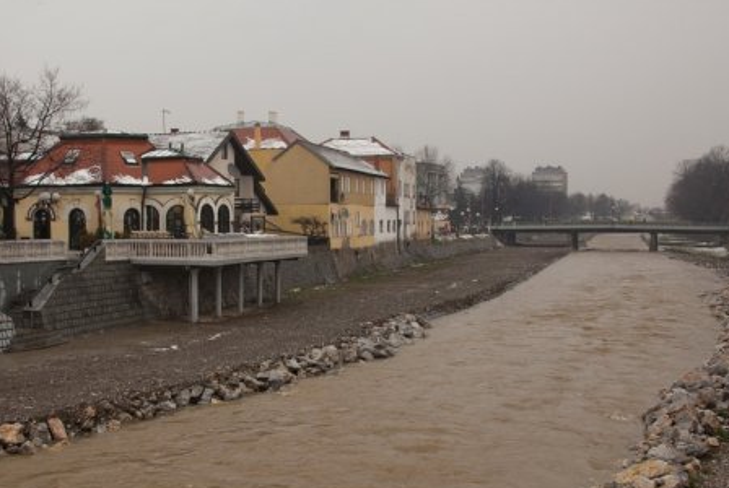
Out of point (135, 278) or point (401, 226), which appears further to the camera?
point (401, 226)

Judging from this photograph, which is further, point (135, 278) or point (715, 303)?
point (715, 303)

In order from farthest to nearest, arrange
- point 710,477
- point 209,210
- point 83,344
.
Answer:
point 209,210, point 83,344, point 710,477

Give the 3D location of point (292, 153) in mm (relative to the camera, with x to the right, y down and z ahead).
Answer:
(-4718, -5829, 59778)

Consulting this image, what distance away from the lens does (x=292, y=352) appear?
2777 cm

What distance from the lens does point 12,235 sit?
127 ft

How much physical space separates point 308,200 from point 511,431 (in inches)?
1582

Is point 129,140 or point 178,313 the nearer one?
point 178,313

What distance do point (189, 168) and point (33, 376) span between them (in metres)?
21.1

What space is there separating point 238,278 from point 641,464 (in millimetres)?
26838

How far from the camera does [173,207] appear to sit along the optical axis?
41467 millimetres

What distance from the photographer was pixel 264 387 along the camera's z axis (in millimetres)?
23827

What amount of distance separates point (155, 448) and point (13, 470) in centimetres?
285

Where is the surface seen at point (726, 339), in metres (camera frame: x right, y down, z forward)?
(12.09, 3.23, 32.30)

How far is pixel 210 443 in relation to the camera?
1821 centimetres

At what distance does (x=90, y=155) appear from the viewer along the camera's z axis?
138ft

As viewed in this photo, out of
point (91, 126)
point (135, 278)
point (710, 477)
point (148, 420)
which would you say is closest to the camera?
point (710, 477)

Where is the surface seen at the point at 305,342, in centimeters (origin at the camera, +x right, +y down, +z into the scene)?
(-195, 322, 3001)

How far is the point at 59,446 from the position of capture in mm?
17377

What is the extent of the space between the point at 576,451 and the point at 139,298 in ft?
68.2

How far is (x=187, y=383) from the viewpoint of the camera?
22.4 meters

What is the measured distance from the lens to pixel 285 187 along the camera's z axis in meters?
59.7

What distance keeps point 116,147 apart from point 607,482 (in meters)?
32.8
